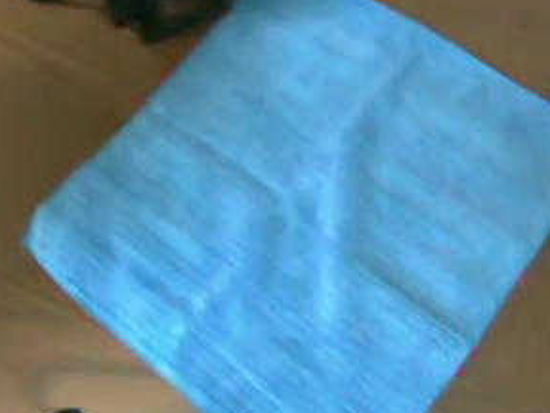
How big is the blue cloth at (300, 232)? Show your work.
Physical size ≈ 30.3 cm
Endpoints: (172, 383), (458, 49)
Size in pixels = √((458 - 172)² + (383 - 49)²) = 440 px
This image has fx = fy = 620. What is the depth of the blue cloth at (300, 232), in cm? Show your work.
Depth = focal length × physical size / size in pixels = 620 × 30.3 / 440 = 42.7 cm
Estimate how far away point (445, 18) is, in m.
0.464
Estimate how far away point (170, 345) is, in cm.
39.8
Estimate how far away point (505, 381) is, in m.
0.369
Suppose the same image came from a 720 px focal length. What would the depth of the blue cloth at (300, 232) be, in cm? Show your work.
Depth = focal length × physical size / size in pixels = 720 × 30.3 / 440 = 49.6 cm
